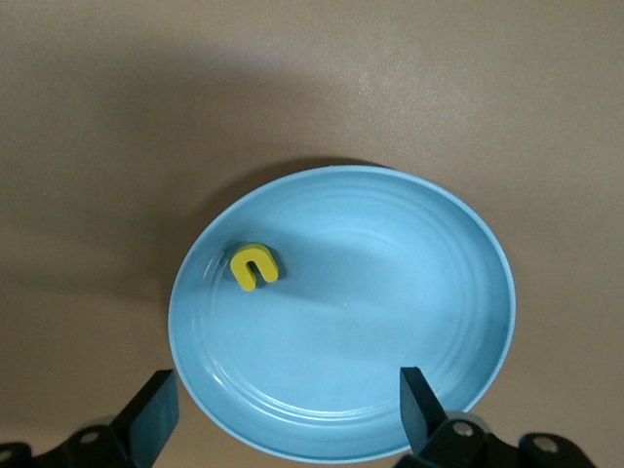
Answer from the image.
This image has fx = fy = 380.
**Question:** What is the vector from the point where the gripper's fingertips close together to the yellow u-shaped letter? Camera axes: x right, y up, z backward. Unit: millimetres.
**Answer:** [-23, 42, -54]

